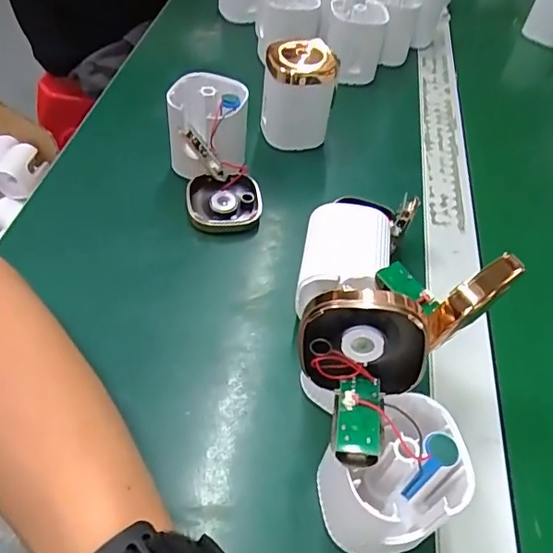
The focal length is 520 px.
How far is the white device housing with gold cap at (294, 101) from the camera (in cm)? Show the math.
Opposite edges: (304, 39), (295, 151)
Real span ≈ 9.5 cm
Span in the image = √((304 − 295)² + (151 − 39)²) = 112 px
Depth = focal length × real span / span in the image = 520 × 9.5 / 112 = 44.1 cm
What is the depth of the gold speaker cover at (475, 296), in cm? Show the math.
Opposite edges: (428, 339), (519, 259)
Real span ≈ 5.4 cm
Span in the image = √((519 − 428)² + (339 − 259)²) = 121 px
Depth = focal length × real span / span in the image = 520 × 5.4 / 121 = 23.2 cm
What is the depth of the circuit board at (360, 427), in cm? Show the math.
Opposite edges: (359, 376), (356, 466)
Real span ≈ 3.9 cm
Span in the image = √((359 − 356)² + (466 − 376)²) = 90 px
Depth = focal length × real span / span in the image = 520 × 3.9 / 90 = 22.5 cm
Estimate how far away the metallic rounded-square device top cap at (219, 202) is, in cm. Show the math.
Opposite edges: (185, 202), (262, 202)
Real span ≈ 5.8 cm
Span in the image = 262 − 185 = 77 px
Depth = focal length × real span / span in the image = 520 × 5.8 / 77 = 39.2 cm
